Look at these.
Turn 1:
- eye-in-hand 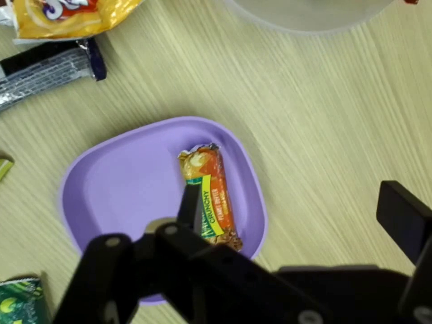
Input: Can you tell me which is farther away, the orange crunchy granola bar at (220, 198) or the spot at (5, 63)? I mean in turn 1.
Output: The orange crunchy granola bar at (220, 198) is more distant.
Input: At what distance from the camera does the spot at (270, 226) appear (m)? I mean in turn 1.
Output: 0.386 m.
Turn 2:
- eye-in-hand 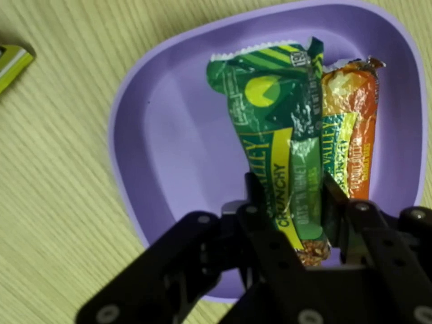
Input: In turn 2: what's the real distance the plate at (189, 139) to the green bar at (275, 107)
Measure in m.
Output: The distance is about 0.084 m.
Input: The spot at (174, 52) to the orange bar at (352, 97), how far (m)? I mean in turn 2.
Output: The distance is about 0.102 m.
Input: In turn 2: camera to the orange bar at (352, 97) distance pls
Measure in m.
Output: I'd say 0.183 m.
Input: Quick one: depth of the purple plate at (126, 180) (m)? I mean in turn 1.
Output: 0.338 m.
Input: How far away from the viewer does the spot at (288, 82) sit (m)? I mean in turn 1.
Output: The camera is 0.339 m from the spot at (288, 82).
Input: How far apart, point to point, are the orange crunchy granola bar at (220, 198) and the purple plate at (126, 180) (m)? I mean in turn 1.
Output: Somewhere around 0.097 m.
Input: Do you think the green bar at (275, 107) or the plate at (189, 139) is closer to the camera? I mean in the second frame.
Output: The green bar is nearer.
